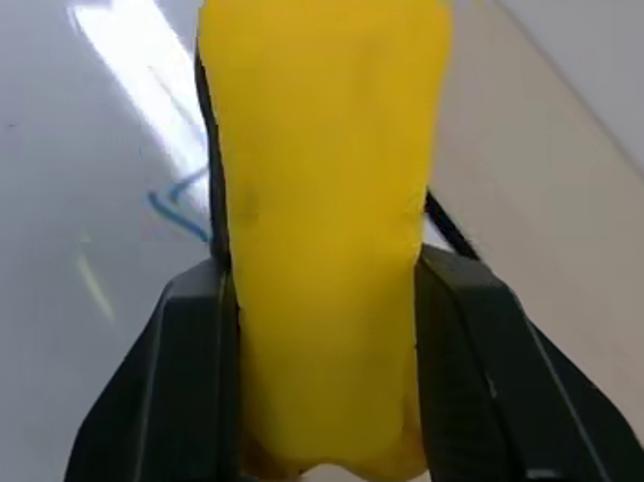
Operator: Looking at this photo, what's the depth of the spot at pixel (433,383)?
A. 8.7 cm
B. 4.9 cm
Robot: A
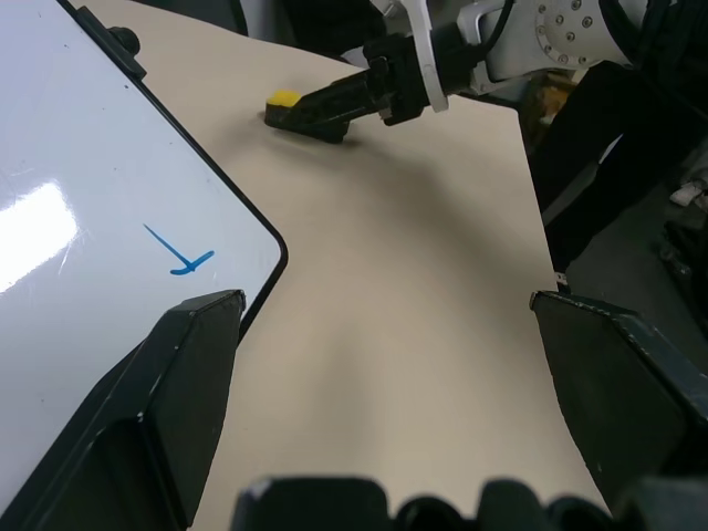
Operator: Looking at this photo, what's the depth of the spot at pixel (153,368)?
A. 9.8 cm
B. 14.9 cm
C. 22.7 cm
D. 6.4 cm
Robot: D
